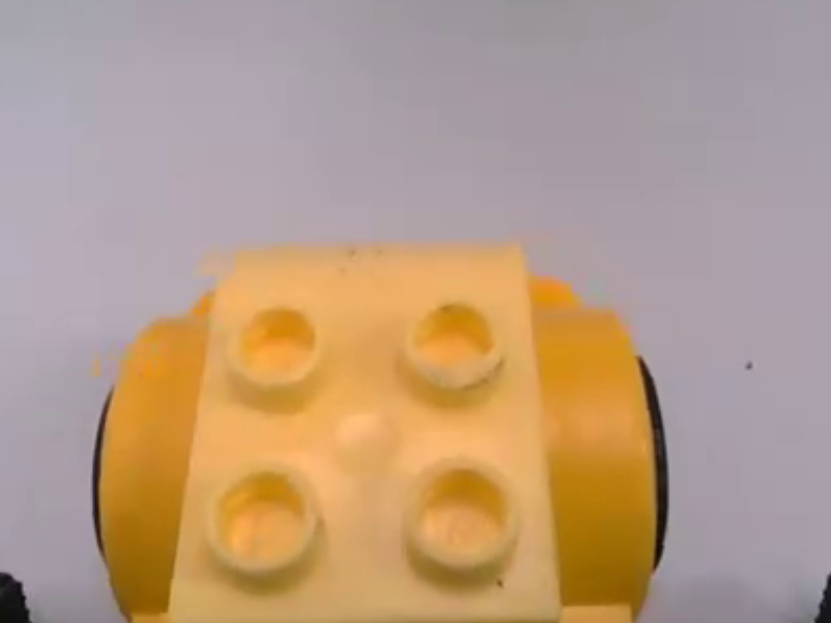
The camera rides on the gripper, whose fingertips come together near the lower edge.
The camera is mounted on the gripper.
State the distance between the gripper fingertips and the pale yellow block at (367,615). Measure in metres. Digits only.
0.030
